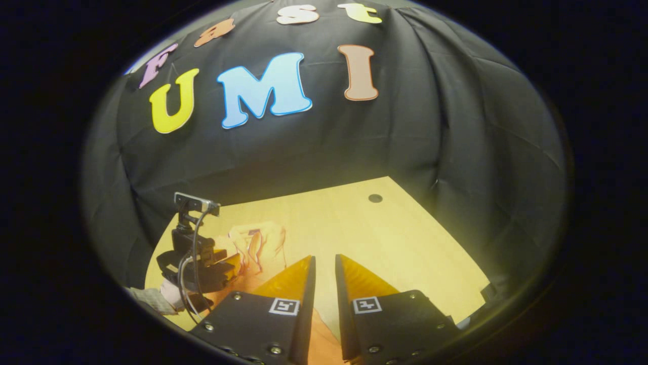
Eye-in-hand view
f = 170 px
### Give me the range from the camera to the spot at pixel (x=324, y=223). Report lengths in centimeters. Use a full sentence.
From the viewpoint of this photo, the spot at pixel (x=324, y=223) is 51.0 cm away.

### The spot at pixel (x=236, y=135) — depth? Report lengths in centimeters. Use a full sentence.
The estimated depth of the spot at pixel (x=236, y=135) from the camera is 53.4 cm.

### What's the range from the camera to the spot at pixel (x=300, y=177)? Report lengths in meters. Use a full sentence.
In this image, the depth of the spot at pixel (x=300, y=177) is roughly 0.672 m.

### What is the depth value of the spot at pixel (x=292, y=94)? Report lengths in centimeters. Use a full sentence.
From where the picture was taken, the spot at pixel (x=292, y=94) is about 50.0 cm away.

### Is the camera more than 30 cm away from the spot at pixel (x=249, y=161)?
yes

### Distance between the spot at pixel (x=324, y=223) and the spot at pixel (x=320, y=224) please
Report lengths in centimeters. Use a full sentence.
The distance from the spot at pixel (x=324, y=223) to the spot at pixel (x=320, y=224) is 1.3 cm.

